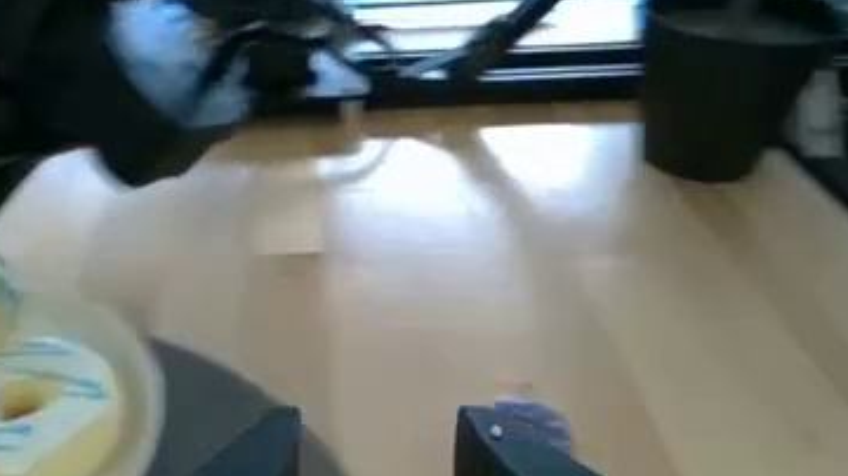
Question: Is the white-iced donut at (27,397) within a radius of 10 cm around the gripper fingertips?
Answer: no

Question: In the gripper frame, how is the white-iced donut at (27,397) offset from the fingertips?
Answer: left: 13.0 cm, down: 8.7 cm, forward: 18.9 cm

